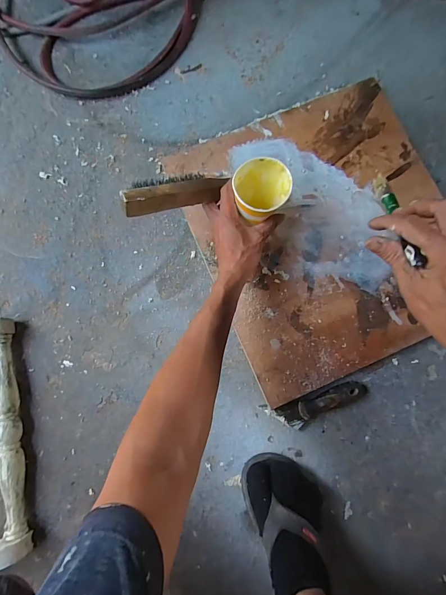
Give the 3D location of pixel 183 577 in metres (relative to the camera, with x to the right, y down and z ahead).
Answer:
(-0.064, 0.448, 0.513)

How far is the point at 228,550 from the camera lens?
513 millimetres

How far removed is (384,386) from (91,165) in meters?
0.656

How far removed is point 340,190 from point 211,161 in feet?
0.779

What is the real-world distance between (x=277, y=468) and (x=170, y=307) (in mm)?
314

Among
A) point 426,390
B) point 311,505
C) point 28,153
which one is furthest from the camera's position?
point 28,153

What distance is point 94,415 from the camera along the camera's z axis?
538mm

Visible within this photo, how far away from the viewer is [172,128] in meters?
0.610

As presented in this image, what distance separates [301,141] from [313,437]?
1.716 ft

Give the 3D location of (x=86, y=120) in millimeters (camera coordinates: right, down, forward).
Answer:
(-262, -339, 613)

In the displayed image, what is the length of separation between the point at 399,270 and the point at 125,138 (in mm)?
539

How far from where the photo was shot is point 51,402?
0.544 metres

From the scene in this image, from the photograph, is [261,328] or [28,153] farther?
[28,153]

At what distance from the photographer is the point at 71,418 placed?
1.769 feet

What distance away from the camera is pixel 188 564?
516 millimetres

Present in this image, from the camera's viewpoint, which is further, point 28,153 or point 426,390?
point 28,153

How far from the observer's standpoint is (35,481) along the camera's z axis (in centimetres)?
52.5

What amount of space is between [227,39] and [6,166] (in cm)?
50.4

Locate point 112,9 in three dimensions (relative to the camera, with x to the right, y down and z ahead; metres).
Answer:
(-0.222, -0.578, 0.643)

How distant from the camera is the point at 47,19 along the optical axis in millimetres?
650

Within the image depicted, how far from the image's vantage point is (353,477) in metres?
0.526

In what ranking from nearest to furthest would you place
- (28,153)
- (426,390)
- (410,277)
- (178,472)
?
(178,472)
(410,277)
(426,390)
(28,153)

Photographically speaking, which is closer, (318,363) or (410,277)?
(410,277)
